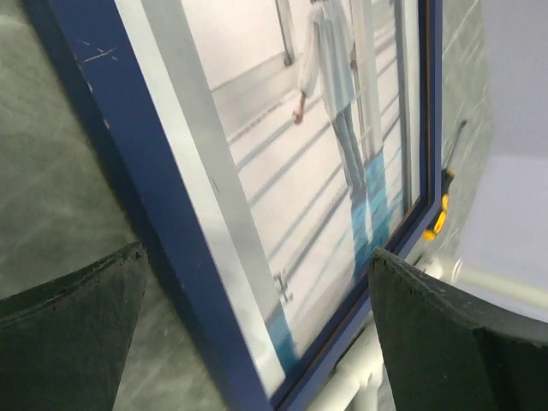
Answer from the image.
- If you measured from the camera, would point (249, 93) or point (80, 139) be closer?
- Pretty sure it's point (80, 139).
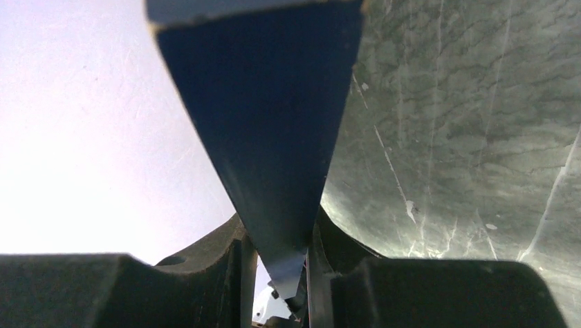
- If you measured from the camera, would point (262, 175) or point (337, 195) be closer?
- Pretty sure it's point (262, 175).
